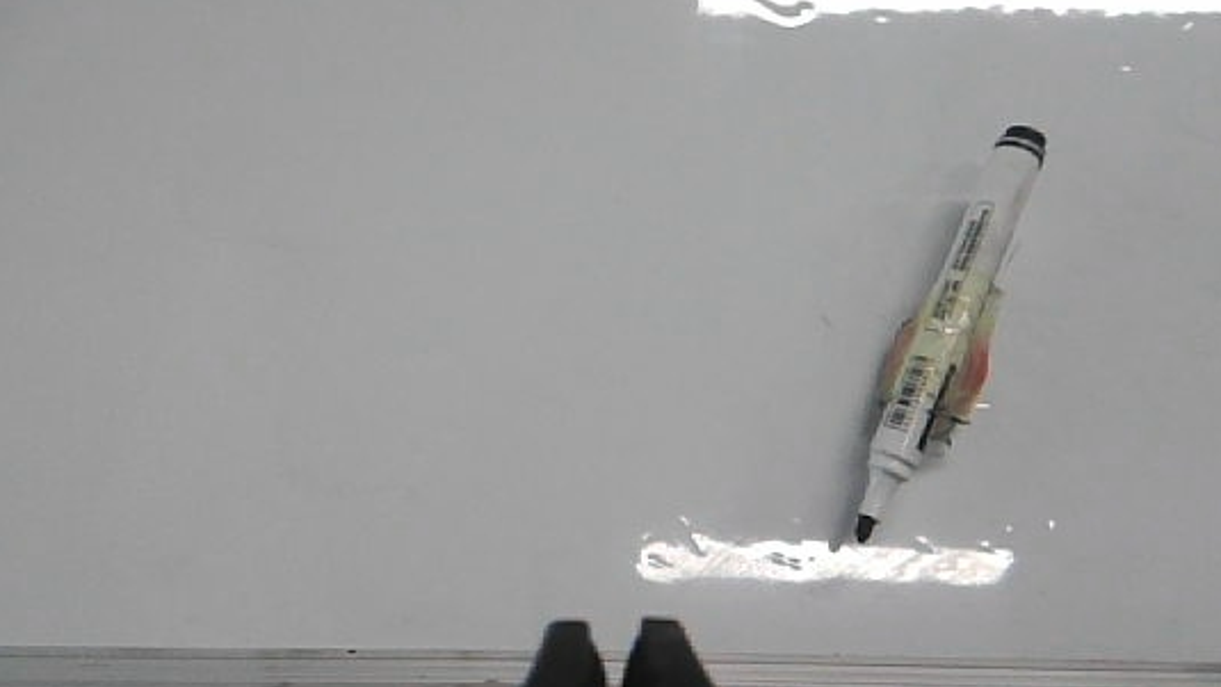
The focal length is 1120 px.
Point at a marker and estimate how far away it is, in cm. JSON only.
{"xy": [943, 343], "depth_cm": 32.9}
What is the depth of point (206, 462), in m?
0.335
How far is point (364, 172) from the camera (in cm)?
36.1
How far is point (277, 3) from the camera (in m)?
0.375
